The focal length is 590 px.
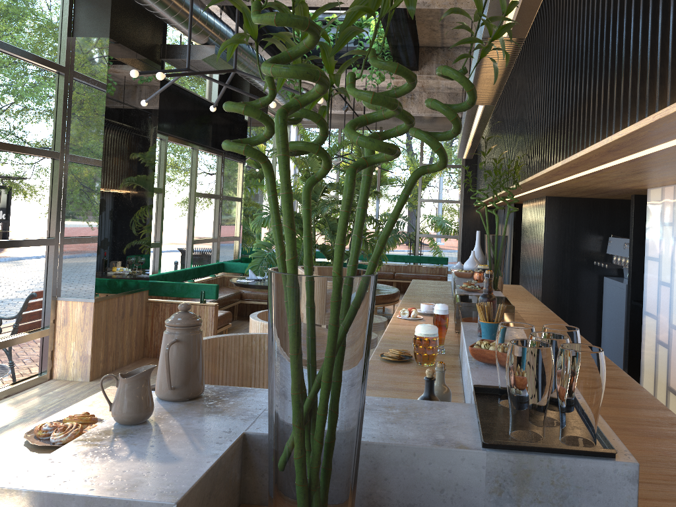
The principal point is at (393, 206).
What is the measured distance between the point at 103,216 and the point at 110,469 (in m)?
5.14

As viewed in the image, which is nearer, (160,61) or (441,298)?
(441,298)

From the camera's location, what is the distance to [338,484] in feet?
3.33

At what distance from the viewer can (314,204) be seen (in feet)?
32.8

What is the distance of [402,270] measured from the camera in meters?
13.4

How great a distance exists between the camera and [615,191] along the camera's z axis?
18.5 feet

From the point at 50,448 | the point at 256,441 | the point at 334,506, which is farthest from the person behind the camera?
the point at 50,448

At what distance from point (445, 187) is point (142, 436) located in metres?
12.5

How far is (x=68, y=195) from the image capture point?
560cm

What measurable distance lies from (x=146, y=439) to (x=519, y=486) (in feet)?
2.51

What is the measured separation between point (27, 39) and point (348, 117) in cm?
881

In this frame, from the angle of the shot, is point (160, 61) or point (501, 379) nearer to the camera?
point (501, 379)

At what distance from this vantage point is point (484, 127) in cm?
392

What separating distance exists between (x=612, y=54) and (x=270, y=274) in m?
2.09

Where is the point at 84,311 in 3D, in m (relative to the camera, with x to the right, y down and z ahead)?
(-2.93, 0.99, 5.55)

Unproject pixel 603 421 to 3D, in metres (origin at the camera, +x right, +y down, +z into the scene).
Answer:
(0.51, 0.52, 1.43)

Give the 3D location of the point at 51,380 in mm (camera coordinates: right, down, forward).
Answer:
(-3220, 1639, 5521)

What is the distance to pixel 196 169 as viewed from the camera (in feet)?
28.2

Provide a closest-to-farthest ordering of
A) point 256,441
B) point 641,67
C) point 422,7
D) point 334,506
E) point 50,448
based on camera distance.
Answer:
1. point 334,506
2. point 256,441
3. point 50,448
4. point 641,67
5. point 422,7

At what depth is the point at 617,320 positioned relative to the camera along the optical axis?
6272 millimetres

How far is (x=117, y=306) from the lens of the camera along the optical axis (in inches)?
234

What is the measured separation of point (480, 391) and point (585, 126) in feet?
5.88

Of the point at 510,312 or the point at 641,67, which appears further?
the point at 510,312
